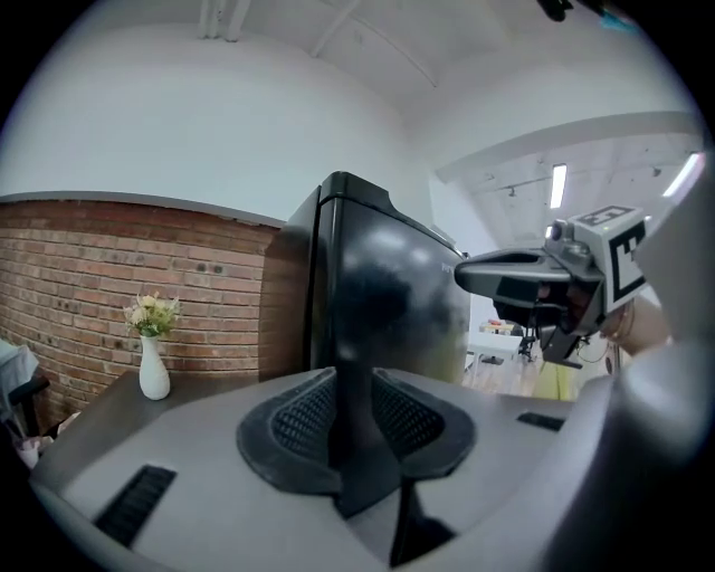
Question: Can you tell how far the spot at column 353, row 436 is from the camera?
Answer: Estimated at 14.4cm.

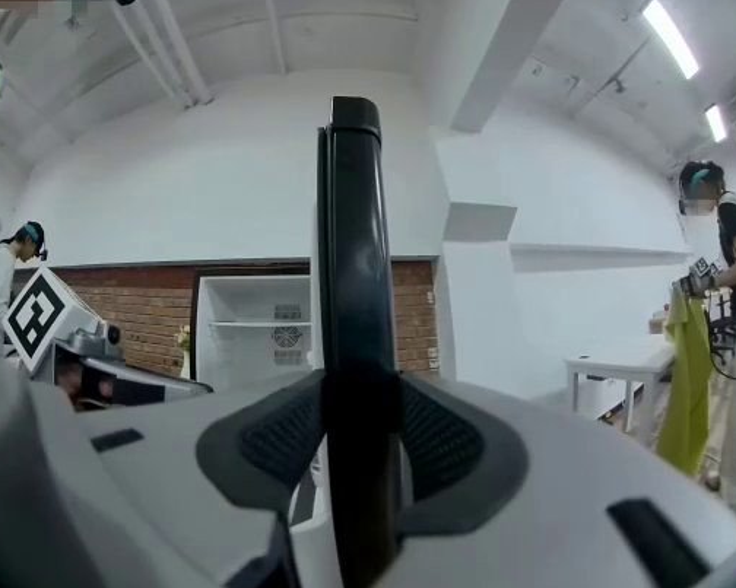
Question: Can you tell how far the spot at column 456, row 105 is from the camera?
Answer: Estimated at 90.4cm.

